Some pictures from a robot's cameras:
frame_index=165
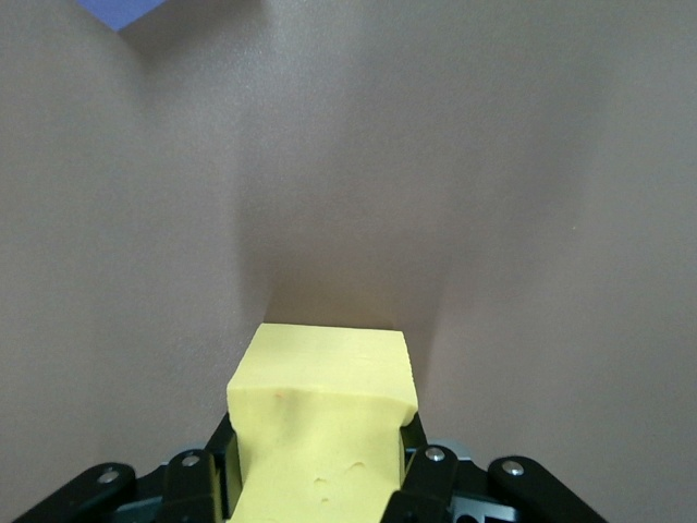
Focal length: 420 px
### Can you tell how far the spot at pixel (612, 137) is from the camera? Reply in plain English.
The distance between the camera and the spot at pixel (612, 137) comes out to 17.5cm.

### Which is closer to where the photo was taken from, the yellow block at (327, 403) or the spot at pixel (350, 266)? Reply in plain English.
Of the yellow block at (327, 403) and the spot at pixel (350, 266), the lower depth value goes to the yellow block at (327, 403).

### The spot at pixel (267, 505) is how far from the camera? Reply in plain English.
From where the picture was taken, the spot at pixel (267, 505) is about 12.6cm away.

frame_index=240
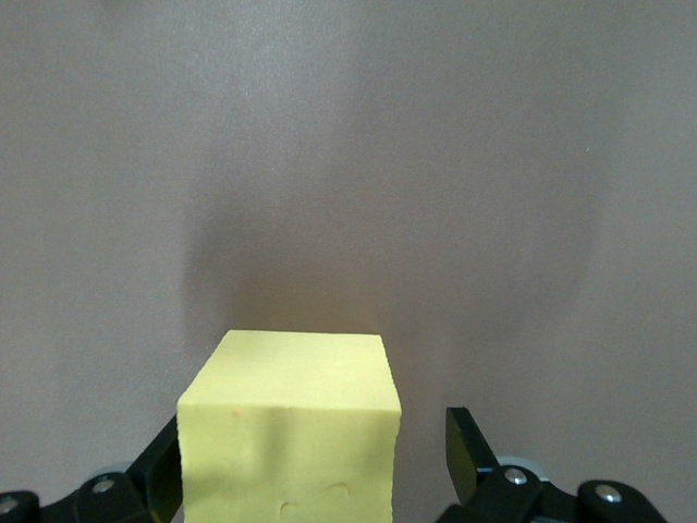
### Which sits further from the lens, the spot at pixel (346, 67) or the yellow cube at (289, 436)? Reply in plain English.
Out of the yellow cube at (289, 436) and the spot at pixel (346, 67), the one further from the camera is the spot at pixel (346, 67).

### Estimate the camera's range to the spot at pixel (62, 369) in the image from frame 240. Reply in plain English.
The distance between the lens and the spot at pixel (62, 369) in the image from frame 240 is 16.7cm.

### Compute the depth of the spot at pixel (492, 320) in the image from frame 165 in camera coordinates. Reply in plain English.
The distance between the lens and the spot at pixel (492, 320) in the image from frame 165 is 18.9cm.

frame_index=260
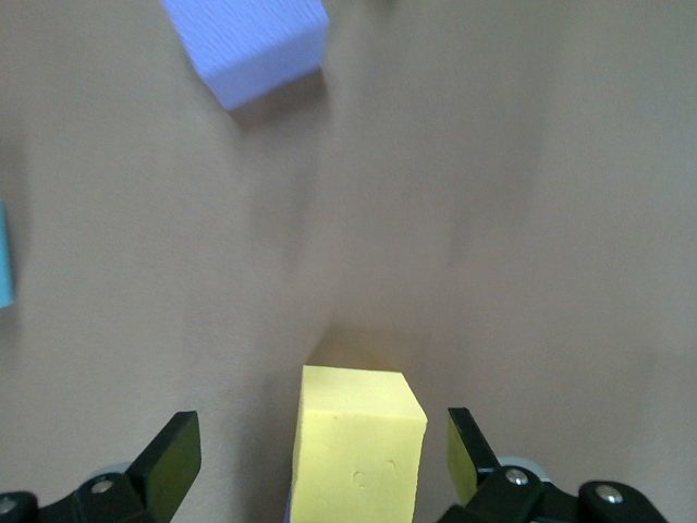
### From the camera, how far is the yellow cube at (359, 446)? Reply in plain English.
The yellow cube at (359, 446) has a depth from the camera of 20.2cm.

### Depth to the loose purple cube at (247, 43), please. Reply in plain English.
In camera coordinates, the loose purple cube at (247, 43) has a depth of 17.8cm.

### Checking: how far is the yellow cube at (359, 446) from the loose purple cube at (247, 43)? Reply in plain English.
The real-world distance between the yellow cube at (359, 446) and the loose purple cube at (247, 43) is approximately 18.9cm.

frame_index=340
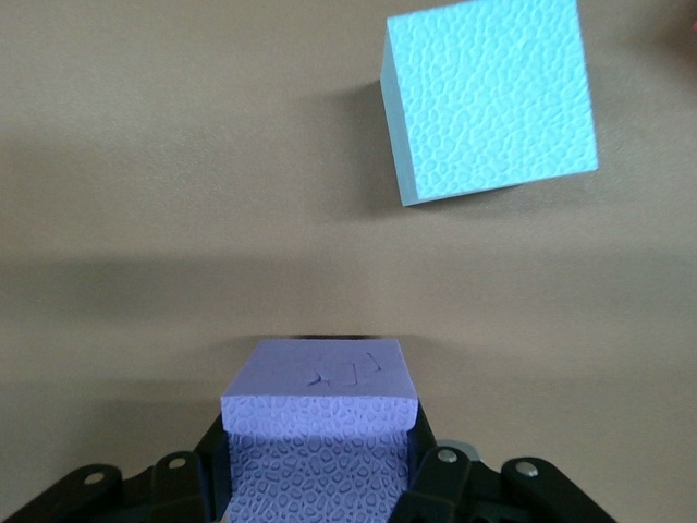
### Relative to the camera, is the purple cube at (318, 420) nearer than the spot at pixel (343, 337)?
yes

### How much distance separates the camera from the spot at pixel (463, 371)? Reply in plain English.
The spot at pixel (463, 371) lies at roughly 20.5cm from the camera.

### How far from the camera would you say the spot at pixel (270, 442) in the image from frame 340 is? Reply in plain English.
The camera is separated from the spot at pixel (270, 442) in the image from frame 340 by 12.8cm.

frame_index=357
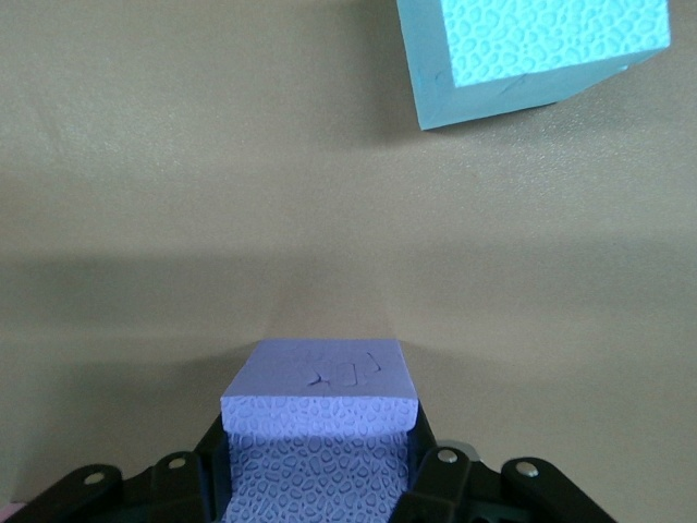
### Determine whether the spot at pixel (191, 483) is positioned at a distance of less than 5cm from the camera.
no

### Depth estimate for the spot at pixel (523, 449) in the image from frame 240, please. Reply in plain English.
The spot at pixel (523, 449) in the image from frame 240 appears at a camera distance of 18.6cm.

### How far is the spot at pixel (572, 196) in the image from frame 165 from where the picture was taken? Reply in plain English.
In camera coordinates, the spot at pixel (572, 196) in the image from frame 165 has a depth of 18.0cm.

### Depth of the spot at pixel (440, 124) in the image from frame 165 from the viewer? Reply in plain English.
From where the picture was taken, the spot at pixel (440, 124) in the image from frame 165 is about 17.2cm away.

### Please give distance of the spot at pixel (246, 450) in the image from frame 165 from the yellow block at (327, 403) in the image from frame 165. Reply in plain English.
The estimated distance from the yellow block at (327, 403) in the image from frame 165 to the spot at pixel (246, 450) in the image from frame 165 is 2.9cm.

